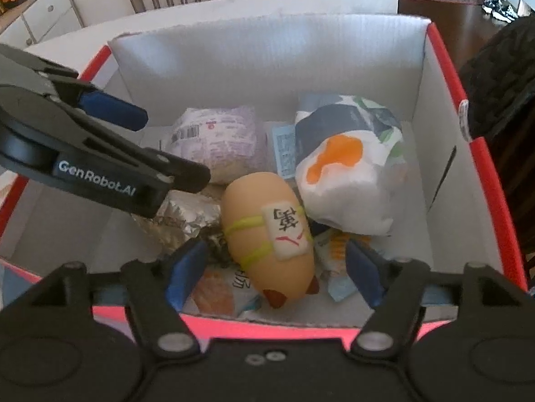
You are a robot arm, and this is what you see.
> Is the sign of range_to(the barcode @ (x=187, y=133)) minus range_to(the tan squishy toy) positive or negative?
Positive
> If the barcode were pushed directly toward the centre of the photo, which way would it move in the image, right or left?
Right
